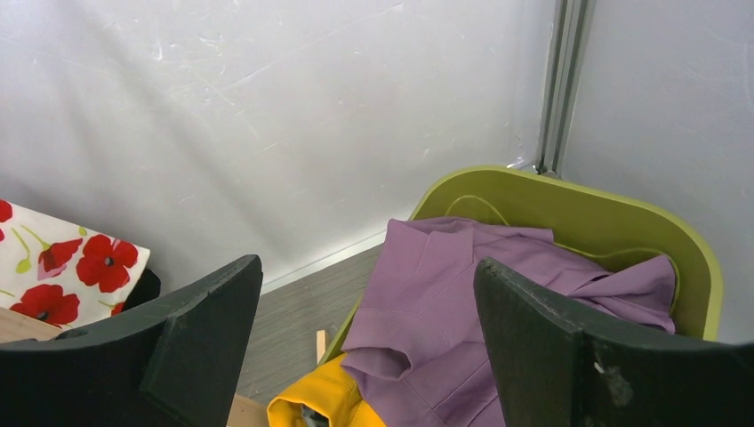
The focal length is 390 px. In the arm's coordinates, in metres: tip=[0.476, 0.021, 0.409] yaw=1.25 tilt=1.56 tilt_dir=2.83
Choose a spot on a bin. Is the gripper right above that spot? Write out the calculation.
Bin: pixel (578, 190)
Spot straight below the gripper: (444, 410)
Error right in the picture ≈ 0.167 m
Error up in the picture ≈ 0.195 m
Picture right, in the arm's axes = (cos(yaw), sin(yaw)) = (cos(1.25), sin(1.25)) = (0.315, 0.949)
Picture up, in the arm's axes = (-sin(yaw), cos(yaw)) = (-0.949, 0.315)
Move = error right × picture right + error up × picture up = 0.167 × (0.315, 0.949) + 0.195 × (-0.949, 0.315) = (-0.132, 0.220) m
New position = tip + move = (0.476, 0.021) + (-0.132, 0.220) = (0.344, 0.241) m
Length of the move = √((-0.132)² + 0.220²) = 0.257 m
Lined up (within 0.02 m)? 0.257 ≥ 0.02, so no
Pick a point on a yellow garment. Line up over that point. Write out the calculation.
Yellow garment: pixel (320, 397)
Spot straight below the gripper: (444, 410)
Error right in the picture ≈ -0.092 m
Error up in the picture ≈ 0.003 m
Picture right, in the arm's axes = (cos(yaw), sin(yaw)) = (cos(1.25), sin(1.25)) = (0.315, 0.949)
Picture up, in the arm's axes = (-sin(yaw), cos(yaw)) = (-0.949, 0.315)
Move = error right × picture right + error up × picture up = -0.092 × (0.315, 0.949) + 0.003 × (-0.949, 0.315) = (-0.032, -0.086) m
New position = tip + move = (0.476, 0.021) + (-0.032, -0.086) = (0.444, -0.065) m
Length of the move = √((-0.032)² + (-0.086)²) = 0.092 m
Already lined up (within 0.02 m)? 0.092 ≥ 0.02, so no
